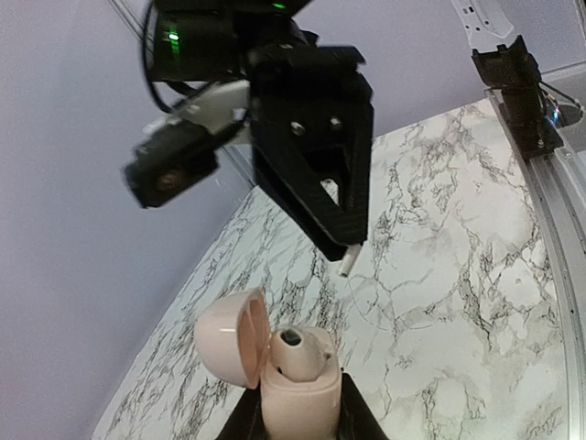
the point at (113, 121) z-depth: 65.3 cm.
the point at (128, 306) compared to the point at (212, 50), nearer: The point at (212, 50).
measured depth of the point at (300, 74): 14.6 cm.
